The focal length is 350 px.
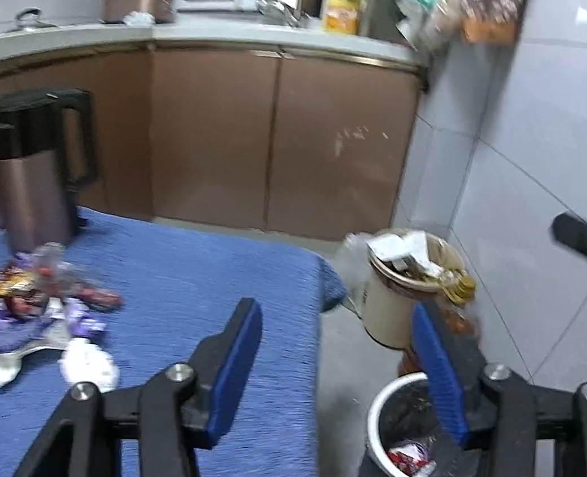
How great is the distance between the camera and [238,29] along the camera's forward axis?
2.962 feet

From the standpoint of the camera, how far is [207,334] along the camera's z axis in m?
0.372

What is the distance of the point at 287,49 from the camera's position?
3.055ft

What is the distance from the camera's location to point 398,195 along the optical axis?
44.92 inches

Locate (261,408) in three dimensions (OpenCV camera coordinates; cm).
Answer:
(-3.4, 16.0, 29.9)

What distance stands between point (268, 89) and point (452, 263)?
29.95 inches

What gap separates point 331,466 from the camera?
2.115 ft

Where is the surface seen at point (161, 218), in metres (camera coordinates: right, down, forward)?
(-0.516, -0.069, 1.277)

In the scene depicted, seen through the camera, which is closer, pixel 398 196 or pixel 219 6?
pixel 398 196

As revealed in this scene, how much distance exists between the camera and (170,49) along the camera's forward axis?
94.9 centimetres

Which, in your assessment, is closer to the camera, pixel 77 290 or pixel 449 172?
pixel 77 290

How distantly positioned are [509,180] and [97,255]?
83.4cm

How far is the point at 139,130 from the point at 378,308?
36.63 inches

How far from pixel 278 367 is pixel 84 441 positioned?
0.302m

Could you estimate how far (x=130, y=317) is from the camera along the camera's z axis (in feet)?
1.244

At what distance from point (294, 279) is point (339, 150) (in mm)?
716

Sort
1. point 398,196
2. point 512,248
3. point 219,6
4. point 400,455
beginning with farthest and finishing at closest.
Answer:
point 219,6 → point 398,196 → point 512,248 → point 400,455

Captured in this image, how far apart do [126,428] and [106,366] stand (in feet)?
0.915

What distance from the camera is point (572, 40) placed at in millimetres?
404

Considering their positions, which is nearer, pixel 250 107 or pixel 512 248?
pixel 512 248

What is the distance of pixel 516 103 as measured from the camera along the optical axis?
0.633 metres

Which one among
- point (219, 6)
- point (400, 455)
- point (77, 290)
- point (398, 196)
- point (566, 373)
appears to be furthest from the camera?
point (219, 6)

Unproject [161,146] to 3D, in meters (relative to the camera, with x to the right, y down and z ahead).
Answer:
(-0.471, -0.311, 1.124)
